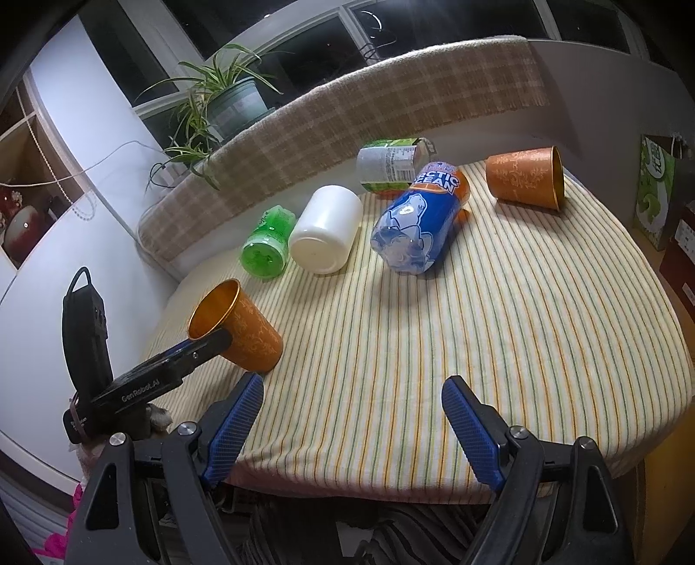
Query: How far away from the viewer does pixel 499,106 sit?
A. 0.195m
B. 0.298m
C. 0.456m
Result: B.
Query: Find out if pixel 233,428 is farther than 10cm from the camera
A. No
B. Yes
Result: A.
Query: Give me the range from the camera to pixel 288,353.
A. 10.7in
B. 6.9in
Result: A.
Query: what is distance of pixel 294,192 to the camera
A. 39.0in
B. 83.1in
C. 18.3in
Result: C.
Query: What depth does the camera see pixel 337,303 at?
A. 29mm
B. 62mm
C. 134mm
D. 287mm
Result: D.
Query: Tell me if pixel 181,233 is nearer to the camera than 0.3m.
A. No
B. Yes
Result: A.
